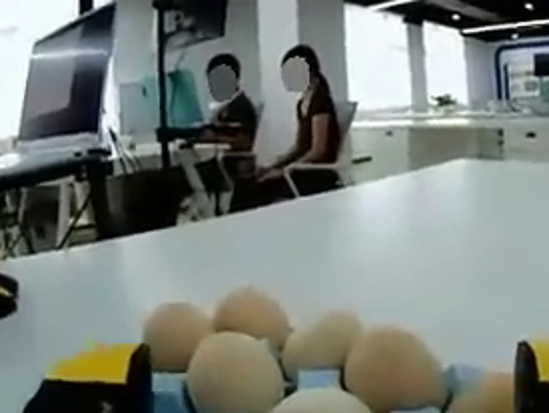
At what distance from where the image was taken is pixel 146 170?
213.6 cm

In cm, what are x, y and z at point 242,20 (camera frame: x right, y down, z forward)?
(-48.3, -248.2, 531.5)

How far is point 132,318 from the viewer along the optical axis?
13.04 inches

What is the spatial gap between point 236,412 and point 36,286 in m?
0.341

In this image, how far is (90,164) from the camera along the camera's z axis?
59.9cm

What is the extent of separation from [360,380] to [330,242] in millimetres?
342

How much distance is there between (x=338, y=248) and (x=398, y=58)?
580.2 centimetres

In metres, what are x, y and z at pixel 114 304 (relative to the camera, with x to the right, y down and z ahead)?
(-0.145, 0.091, 0.357)

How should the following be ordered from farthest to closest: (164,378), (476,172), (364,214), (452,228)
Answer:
(476,172) → (364,214) → (452,228) → (164,378)

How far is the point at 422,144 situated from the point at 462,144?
424 millimetres

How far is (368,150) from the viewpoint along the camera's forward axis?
143.55 inches

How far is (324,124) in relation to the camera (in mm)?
2262

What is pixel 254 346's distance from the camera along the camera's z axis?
0.581 feet

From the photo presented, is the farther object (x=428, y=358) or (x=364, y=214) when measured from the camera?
(x=364, y=214)

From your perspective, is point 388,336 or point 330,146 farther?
point 330,146

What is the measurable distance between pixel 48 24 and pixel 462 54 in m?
5.686

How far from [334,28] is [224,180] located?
10.213ft

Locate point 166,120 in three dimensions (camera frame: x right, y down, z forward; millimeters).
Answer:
(-481, -365, 1794)

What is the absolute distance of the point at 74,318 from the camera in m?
0.329

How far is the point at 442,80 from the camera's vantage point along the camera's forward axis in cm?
558.4

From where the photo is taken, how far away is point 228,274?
16.55 inches

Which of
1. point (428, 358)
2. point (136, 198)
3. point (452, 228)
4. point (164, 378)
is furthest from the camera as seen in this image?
point (136, 198)

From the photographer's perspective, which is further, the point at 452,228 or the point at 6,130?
the point at 6,130
